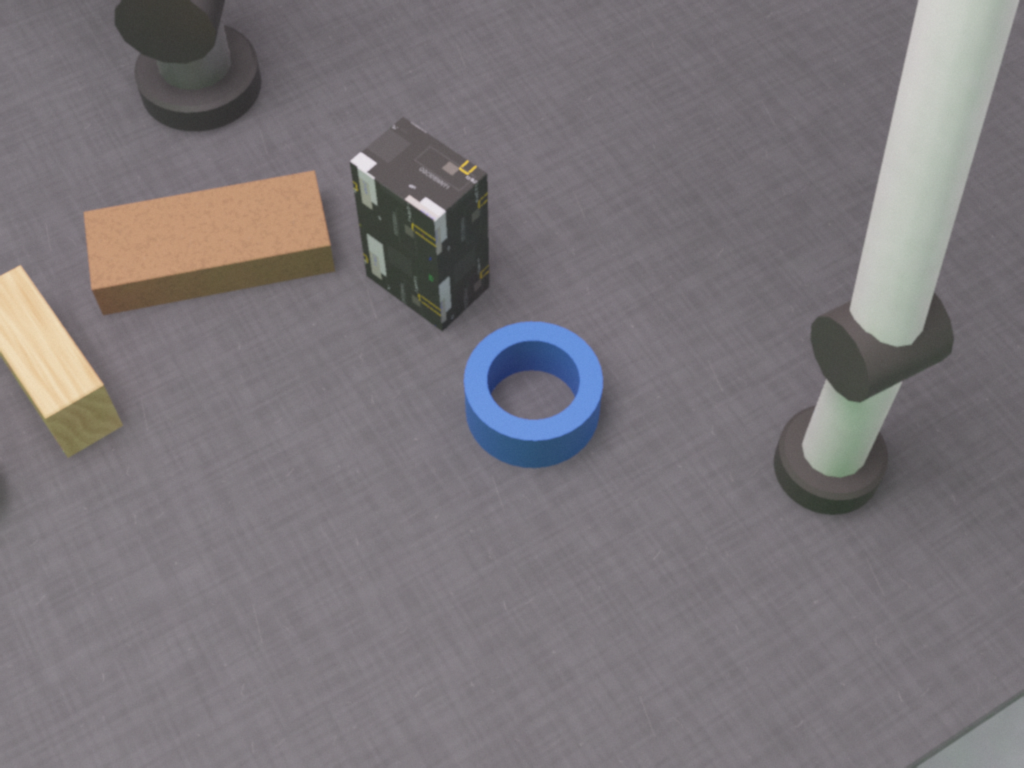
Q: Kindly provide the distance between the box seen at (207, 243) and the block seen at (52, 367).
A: 7.1 in
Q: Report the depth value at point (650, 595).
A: 43.2 in
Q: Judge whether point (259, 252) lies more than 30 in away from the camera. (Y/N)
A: Y
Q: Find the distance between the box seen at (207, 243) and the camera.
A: 48.0 in
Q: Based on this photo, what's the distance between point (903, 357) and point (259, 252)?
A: 22.0 in
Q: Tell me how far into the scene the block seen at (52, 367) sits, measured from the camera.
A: 44.2 in
